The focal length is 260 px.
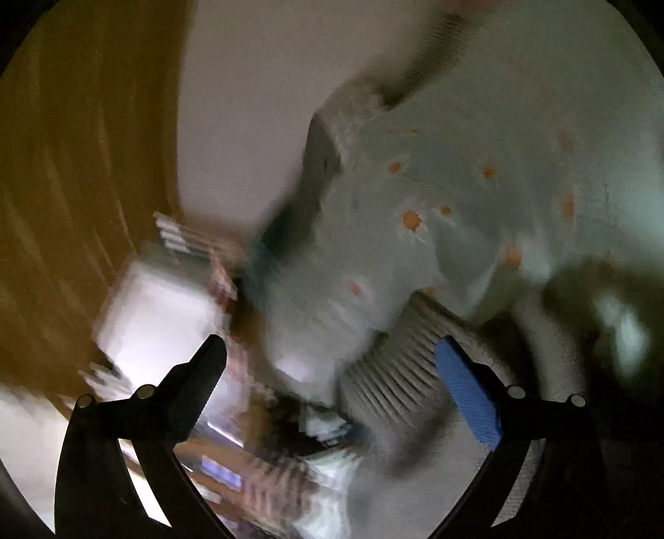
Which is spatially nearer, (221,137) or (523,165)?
(523,165)

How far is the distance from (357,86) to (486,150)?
2.229ft

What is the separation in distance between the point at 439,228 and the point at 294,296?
0.46m

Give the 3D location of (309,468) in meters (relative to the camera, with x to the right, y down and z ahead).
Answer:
(-0.023, 0.308, 0.315)

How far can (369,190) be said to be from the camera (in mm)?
448

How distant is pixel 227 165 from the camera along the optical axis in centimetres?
112.1

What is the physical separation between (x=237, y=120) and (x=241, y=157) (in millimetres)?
200

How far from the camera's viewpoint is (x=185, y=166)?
3.679ft

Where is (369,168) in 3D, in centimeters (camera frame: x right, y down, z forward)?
(8.7, -20.4, 46.2)

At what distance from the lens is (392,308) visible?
0.39 m

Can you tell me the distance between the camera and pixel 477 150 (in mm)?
305

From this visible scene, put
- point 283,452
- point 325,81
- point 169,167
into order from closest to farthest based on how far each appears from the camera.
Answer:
point 283,452, point 325,81, point 169,167

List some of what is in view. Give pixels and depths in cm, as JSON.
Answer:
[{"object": "sheet", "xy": [477, 145], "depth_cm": 30.4}]

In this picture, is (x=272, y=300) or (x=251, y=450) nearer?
(x=251, y=450)

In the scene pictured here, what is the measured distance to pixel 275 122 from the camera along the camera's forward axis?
0.94m

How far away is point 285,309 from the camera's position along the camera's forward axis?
74.2cm

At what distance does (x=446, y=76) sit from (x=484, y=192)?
14.68 inches

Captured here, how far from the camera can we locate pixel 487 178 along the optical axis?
0.28 meters
